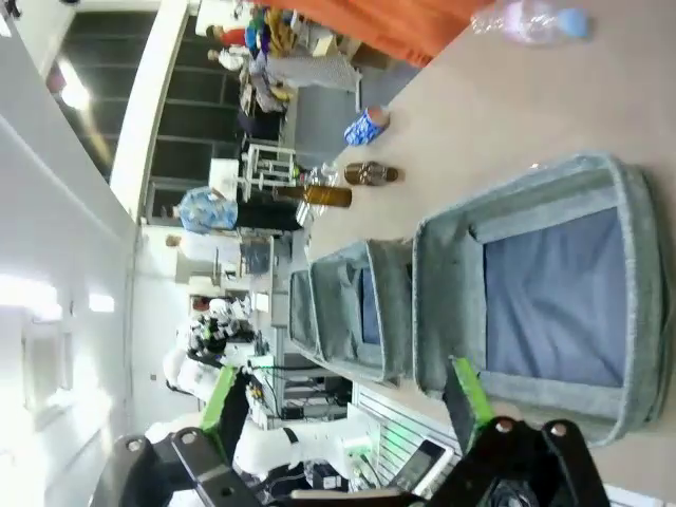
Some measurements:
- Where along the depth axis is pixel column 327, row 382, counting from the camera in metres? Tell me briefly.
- It's 2.77 m away.
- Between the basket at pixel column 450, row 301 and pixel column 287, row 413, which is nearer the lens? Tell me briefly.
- The basket at pixel column 450, row 301 is nearer the lens.
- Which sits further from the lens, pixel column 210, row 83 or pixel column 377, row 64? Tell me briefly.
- Farther: pixel column 210, row 83
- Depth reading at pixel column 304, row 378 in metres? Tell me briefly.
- I'd estimate 2.62 m.
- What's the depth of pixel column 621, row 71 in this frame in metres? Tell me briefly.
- Estimated at 0.26 m.
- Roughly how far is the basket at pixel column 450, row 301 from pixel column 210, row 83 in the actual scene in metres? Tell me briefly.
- I get 6.39 m.
